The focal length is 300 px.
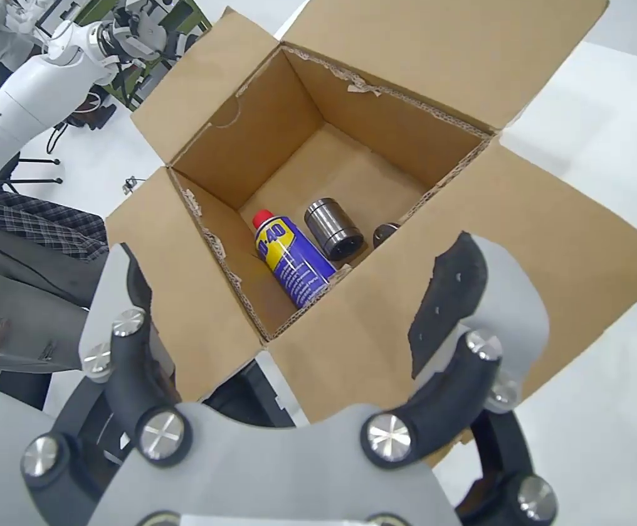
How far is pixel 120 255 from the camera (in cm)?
9.5

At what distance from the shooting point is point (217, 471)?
56mm

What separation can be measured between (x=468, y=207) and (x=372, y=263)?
0.252ft

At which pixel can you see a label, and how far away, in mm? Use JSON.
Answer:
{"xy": [289, 265], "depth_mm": 364}

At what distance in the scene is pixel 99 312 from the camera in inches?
3.26

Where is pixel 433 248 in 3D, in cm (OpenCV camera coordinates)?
(7.9, -1.0, 21.4)

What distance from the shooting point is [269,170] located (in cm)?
47.5

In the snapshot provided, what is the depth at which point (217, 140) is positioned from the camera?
1.269ft

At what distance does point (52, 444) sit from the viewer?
64 mm

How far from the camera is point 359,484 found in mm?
57

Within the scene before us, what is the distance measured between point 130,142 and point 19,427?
227.2 centimetres

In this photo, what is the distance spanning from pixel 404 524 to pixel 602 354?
0.343m

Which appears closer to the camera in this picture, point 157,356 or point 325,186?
point 157,356

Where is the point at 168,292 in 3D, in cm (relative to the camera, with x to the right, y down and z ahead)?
(-15.6, 3.1, 29.7)

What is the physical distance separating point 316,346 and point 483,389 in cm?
16.9

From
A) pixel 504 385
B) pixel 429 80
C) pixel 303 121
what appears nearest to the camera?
pixel 504 385

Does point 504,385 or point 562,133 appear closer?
point 504,385

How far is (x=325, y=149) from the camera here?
469mm
